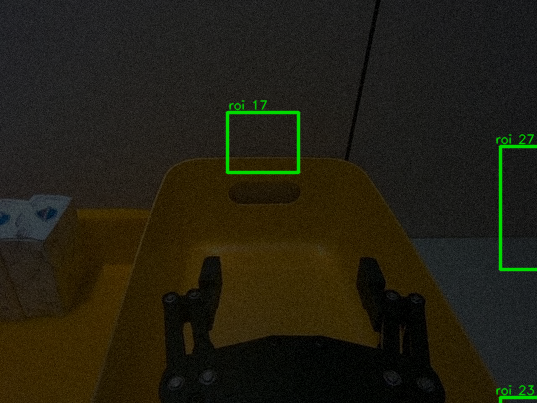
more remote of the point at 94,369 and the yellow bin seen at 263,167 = The yellow bin seen at 263,167.
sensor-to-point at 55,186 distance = 14.2 in.
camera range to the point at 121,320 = 7.6 in.
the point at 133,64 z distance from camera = 11.5 in.
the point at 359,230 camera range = 13.7 in.
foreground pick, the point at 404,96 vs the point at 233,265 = The point at 404,96.
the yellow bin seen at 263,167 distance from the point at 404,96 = 6.3 in.
